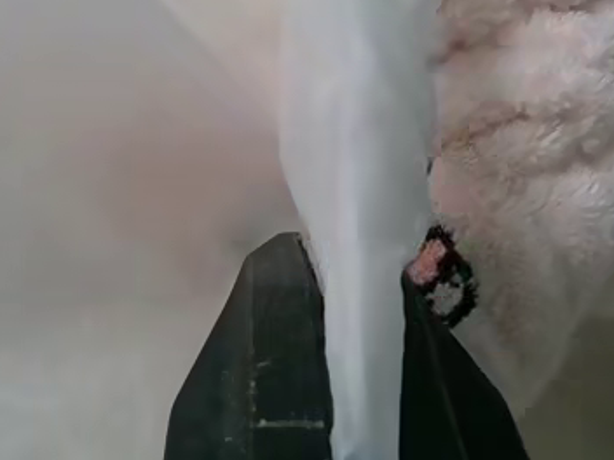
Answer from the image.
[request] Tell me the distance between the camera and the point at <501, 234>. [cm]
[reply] 9.9 centimetres.
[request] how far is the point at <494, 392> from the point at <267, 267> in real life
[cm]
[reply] 2.6 centimetres.
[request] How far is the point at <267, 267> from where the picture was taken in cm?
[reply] 7.6 centimetres.
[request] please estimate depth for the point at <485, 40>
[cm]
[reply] 10.7 centimetres.
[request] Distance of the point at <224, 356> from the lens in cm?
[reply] 6.7 centimetres.
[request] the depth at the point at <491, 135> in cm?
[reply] 10.3 centimetres.
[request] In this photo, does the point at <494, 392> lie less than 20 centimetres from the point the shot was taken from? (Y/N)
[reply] Y.
